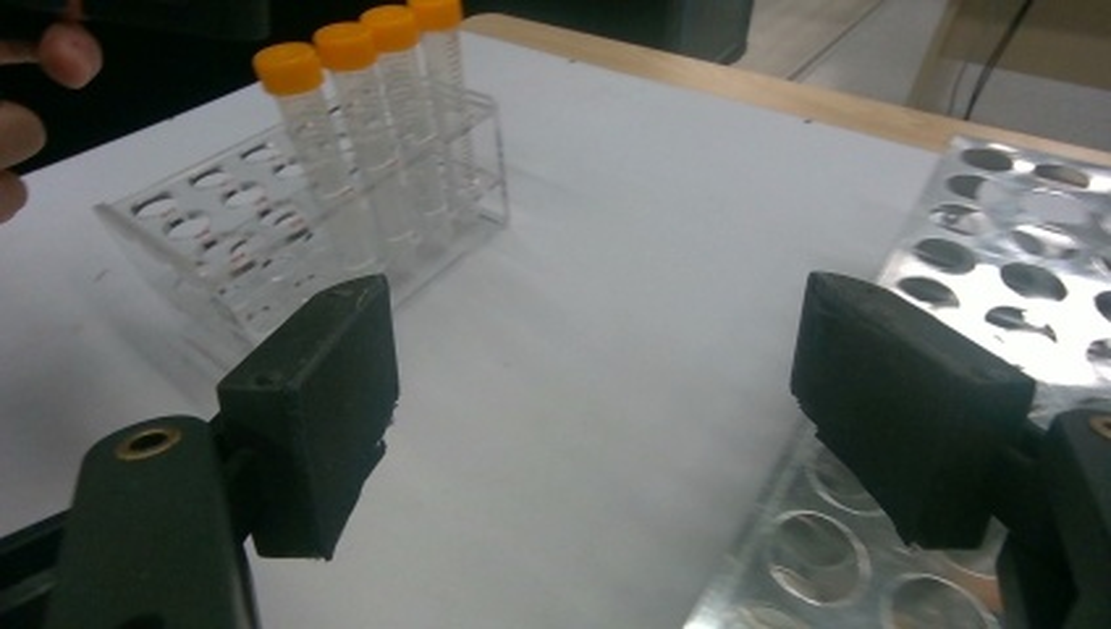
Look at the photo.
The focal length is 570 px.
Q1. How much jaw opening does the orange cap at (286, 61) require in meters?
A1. 0.021m

